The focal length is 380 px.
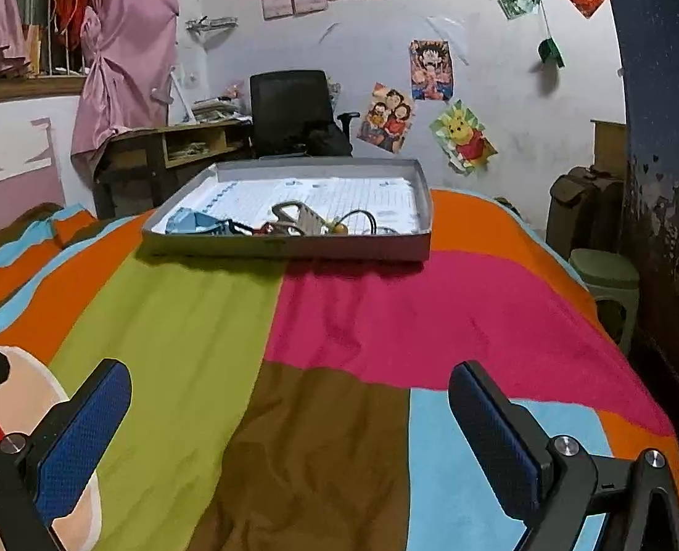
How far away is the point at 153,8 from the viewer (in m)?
1.36

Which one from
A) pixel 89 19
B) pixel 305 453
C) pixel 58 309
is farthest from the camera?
pixel 89 19

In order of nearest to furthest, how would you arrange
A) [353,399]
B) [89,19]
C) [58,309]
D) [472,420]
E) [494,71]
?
[472,420] < [353,399] < [58,309] < [89,19] < [494,71]

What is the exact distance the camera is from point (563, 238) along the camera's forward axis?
1.24 m

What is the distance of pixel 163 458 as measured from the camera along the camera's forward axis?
0.25 m

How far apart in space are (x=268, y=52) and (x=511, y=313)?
228.3cm

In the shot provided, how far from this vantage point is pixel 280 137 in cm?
190.9

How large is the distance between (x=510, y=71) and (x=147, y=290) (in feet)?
7.51

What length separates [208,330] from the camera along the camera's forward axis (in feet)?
1.17

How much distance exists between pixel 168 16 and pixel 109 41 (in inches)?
16.45

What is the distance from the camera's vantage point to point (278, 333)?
0.36m

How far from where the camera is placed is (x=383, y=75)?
2.01 m

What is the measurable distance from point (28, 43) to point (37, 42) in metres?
0.06

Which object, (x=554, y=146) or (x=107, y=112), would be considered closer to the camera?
(x=107, y=112)

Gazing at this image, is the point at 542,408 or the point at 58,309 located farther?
the point at 58,309

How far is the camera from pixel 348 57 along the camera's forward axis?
199.7cm

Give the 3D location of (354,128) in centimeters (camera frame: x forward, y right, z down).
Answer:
(216.6, 10.9, -88.0)

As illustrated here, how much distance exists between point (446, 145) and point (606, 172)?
110.3 centimetres

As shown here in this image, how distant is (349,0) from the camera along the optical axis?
1.85 metres

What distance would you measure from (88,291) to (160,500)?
294 mm

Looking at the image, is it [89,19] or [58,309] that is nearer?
[58,309]

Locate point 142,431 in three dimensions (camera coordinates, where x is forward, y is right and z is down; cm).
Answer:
(26.4, -15.7, 13.2)

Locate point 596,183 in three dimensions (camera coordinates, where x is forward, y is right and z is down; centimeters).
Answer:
(111.1, 94.4, -30.8)
